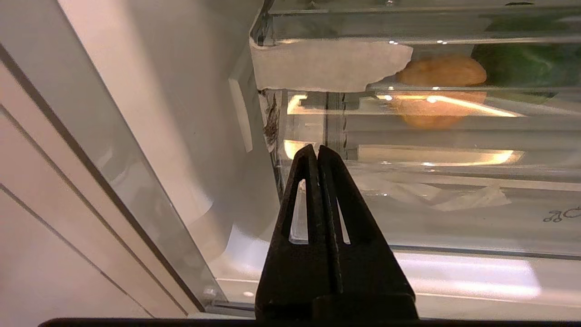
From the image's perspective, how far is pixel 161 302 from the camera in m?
0.336

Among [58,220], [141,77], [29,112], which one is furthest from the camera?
[58,220]

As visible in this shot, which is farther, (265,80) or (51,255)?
(51,255)

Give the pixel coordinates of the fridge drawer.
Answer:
[409, 156]

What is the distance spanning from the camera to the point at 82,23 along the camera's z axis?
94 mm

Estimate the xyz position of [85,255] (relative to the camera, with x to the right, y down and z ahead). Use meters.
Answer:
(-0.190, 0.085, 0.266)

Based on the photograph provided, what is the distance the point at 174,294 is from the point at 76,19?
0.294 meters

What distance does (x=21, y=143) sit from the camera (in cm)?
16.5

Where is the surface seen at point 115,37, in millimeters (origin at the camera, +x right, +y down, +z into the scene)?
(-60, -43, 99)

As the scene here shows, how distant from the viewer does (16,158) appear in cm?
17.6

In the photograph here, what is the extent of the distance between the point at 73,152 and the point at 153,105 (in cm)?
8.8

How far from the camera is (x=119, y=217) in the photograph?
0.703ft

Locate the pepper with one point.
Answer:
(522, 64)

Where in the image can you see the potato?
(442, 70)

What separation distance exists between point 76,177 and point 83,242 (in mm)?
95

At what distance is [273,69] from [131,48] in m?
0.055

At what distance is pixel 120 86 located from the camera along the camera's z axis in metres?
0.112

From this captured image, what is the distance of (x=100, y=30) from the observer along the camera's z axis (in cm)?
9.6

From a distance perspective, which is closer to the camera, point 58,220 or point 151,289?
point 58,220

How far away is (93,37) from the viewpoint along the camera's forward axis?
97 millimetres
